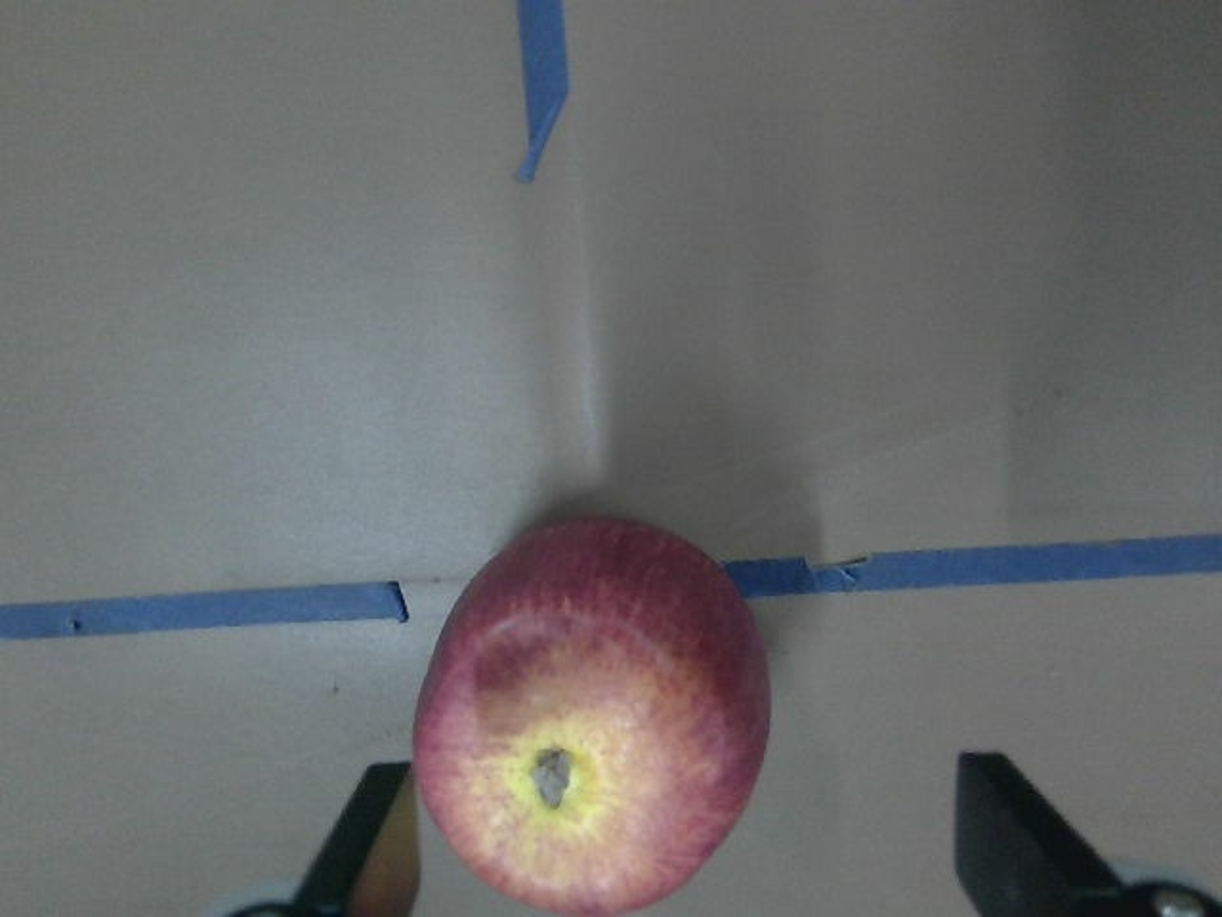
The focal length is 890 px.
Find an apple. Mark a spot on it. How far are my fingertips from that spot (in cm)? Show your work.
Where the fingertips would meet: pixel (680, 778), depth ≈ 16.0 cm
Apple: pixel (592, 736), depth ≈ 16.2 cm
Forward = object depth - fingertip depth = 16.2 - 16.0 = 0.2 cm
Right of the fingertips ≈ -1.6 cm
Down from the fingertips ≈ -0.7 cm
Straight-line distance = √(forward² + right² + down²) = √(0.2² + (-1.6)² + (-0.7)²) = 1.8 cm
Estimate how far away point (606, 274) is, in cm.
20.5
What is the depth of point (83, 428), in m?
0.221
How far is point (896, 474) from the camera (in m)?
0.212
